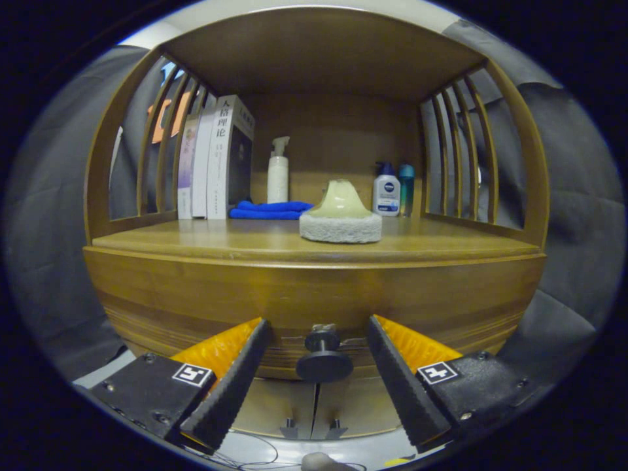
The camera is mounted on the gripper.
(1) So how far away from us is the dark round knob near (323, 360) in this picture? Round it. Say it as you would aloud.
Solution: Four inches
(2) Taking depth into account, what's the distance between the folded blue cloth near (269, 207) and the white spray bottle near (277, 171)? Round it. Say it as you would aloud.
Solution: Five inches
(3) Is the countertop near (233, 244) or is the folded blue cloth near (269, 207) the farther one from the camera?
Solution: The folded blue cloth
(4) Find the depth of the white lotion bottle near (386, 191). Round it. Say it as you would aloud.
Solution: Seventeen inches
(5) distance camera the white spray bottle near (277, 171)
Round it. Say it as you would aloud.
Solution: Sixteen inches
(6) How far apart are the surface at (464, 194) and the white lotion bottle near (386, 191) in real space, point to point? Round it. Say it as you would aloud.
Solution: Seven inches
(7) How far does the camera sit from the surface at (464, 194)? Round it. Say it as you would aloud.
Solution: Twelve inches
